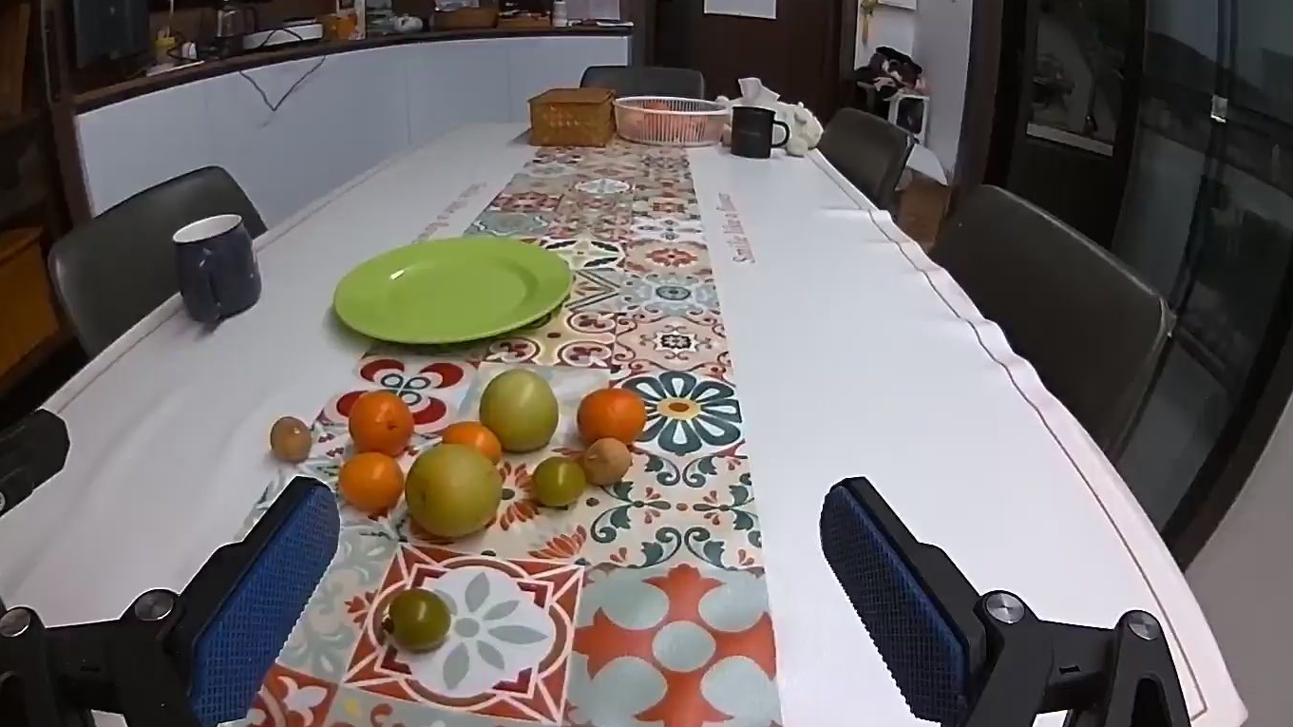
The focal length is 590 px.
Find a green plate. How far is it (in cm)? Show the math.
Position in the image: (468, 289)
Opposite edges: (333, 302), (570, 280)
Apparent size = sqrt((570 - 333)^2 + (302 - 280)^2) = 238 px
Actual size ≈ 21.6 cm
Distance = focal length * actual size / apparent size = 590 * 21.6 / 238 = 53.5 cm
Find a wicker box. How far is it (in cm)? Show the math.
Position in the image: (563, 117)
Opposite edges: (530, 117), (613, 117)
Apparent size = 613 - 530 = 83 px
Actual size ≈ 16.7 cm
Distance = focal length * actual size / apparent size = 590 * 16.7 / 83 = 118.7 cm
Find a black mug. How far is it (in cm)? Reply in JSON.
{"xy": [216, 250], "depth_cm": 47.3}
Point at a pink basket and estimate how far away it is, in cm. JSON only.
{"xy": [654, 122], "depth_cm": 115.9}
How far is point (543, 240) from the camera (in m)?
0.672
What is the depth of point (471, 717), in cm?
19.5
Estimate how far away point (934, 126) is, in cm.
192.8
